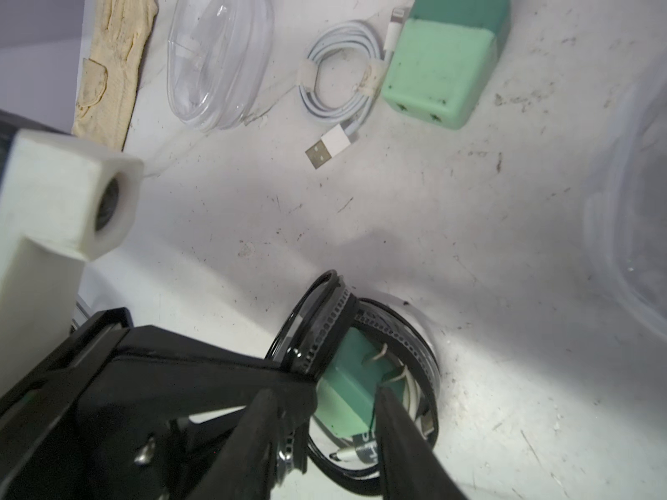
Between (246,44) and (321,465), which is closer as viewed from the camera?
(321,465)

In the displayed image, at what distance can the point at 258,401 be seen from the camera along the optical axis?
0.282 feet

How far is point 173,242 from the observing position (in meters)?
0.273

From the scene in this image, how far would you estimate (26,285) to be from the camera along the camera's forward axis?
0.078 metres

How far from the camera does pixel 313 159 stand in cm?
16.8

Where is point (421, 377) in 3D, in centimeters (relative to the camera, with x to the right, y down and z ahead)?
(4.0, 5.5, 13.2)

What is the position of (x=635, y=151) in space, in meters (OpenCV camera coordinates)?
(0.117, -0.036, 0.114)

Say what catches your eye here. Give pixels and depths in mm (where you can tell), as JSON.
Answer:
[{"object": "adapter", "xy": [349, 390], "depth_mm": 131}, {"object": "clear case", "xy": [221, 65]}, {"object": "coiled cable", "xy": [338, 86]}]

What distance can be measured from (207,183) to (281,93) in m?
0.100

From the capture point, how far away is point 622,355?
0.117m

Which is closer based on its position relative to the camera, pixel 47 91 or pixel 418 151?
pixel 418 151

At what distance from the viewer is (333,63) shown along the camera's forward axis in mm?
179

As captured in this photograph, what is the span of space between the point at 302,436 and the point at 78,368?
0.296ft

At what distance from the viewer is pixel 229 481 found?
2.40 inches

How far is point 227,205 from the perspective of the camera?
232mm

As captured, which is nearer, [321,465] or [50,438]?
[50,438]

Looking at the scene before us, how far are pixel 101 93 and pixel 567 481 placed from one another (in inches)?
20.51

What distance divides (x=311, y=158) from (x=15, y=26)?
510mm
